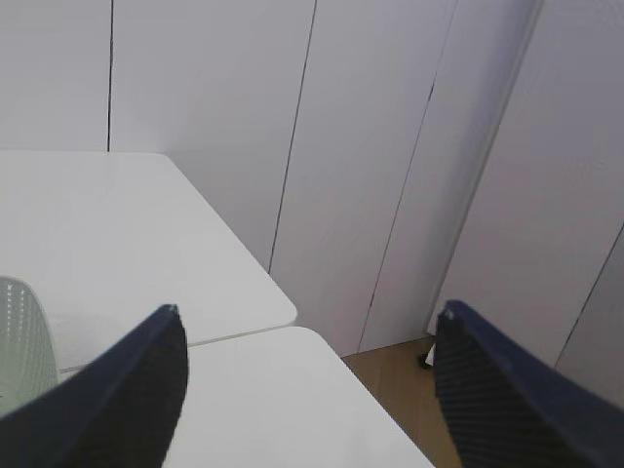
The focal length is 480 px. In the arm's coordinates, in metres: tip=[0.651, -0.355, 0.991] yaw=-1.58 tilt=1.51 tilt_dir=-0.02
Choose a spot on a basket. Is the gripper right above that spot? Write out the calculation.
Basket: at (19, 340)
Going straight down, the gripper lands: below the picture
Offset right in the picture ≈ -0.189 m
Offset up in the picture ≈ 0.195 m
Picture right, in the arm's axes = (cos(yaw), sin(yaw)) = (cos(-1.58), sin(-1.58)) = (-0.009, -1.000)
Picture up, in the arm's axes = (-sin(yaw), cos(yaw)) = (1.000, -0.009)
Move = offset right × picture right + offset up × picture up = -0.189 × (-0.009, -1.000) + 0.195 × (1.000, -0.009) = (0.197, 0.187) m
Goal = tip + move = (0.651, -0.355) + (0.197, 0.187) = (0.848, -0.168) m
Distance to move = √(0.197² + 0.187²) = 0.272 m
Lined up (within 0.02 m)? 0.272 ≥ 0.02, so no
